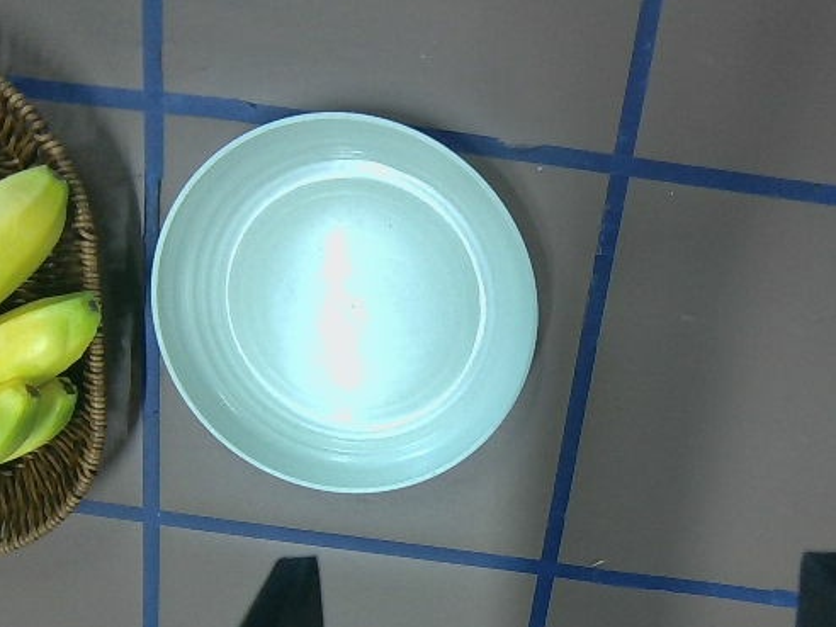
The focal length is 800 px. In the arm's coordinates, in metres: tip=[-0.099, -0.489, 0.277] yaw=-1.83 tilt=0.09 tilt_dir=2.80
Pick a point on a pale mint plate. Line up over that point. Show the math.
Pale mint plate: pixel (342, 299)
Going straight down, the gripper lands at: (537, 307)
Gap right in the image ≈ -0.102 m
Gap up in the image ≈ 0.003 m
Image right, in the arm's axes = (cos(yaw), sin(yaw)) = (cos(-1.83), sin(-1.83)) = (-0.256, -0.967)
Image up, in the arm's axes = (-sin(yaw), cos(yaw)) = (0.967, -0.256)
Move = gap right × image right + gap up × image up = -0.102 × (-0.256, -0.967) + 0.003 × (0.967, -0.256) = (0.029, 0.098) m
Target = tip + move = (-0.099, -0.489) + (0.029, 0.098) = (-0.070, -0.391) m
Distance to move = √(0.029² + 0.098²) = 0.102 m
Lined up before the move (within 0.02 m)? 0.102 ≥ 0.02, so no
